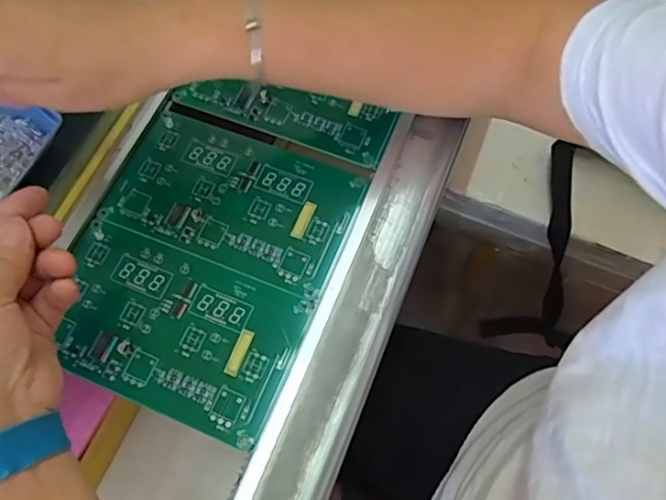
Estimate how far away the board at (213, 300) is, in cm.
39.5
